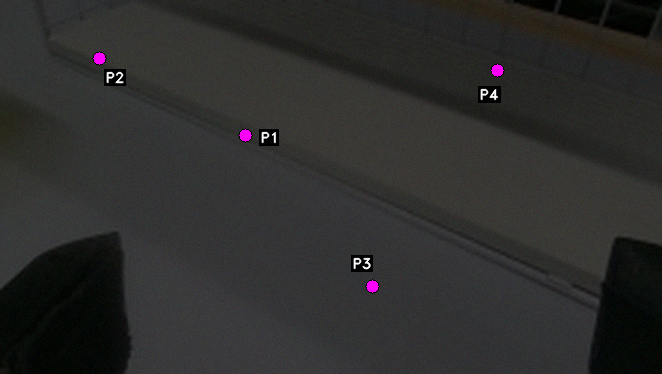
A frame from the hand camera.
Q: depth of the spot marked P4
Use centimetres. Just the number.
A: 39.5
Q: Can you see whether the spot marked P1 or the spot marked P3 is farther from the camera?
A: spot marked P1
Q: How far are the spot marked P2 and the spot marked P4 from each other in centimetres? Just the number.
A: 23.7
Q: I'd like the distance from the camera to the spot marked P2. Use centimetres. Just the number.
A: 38.9
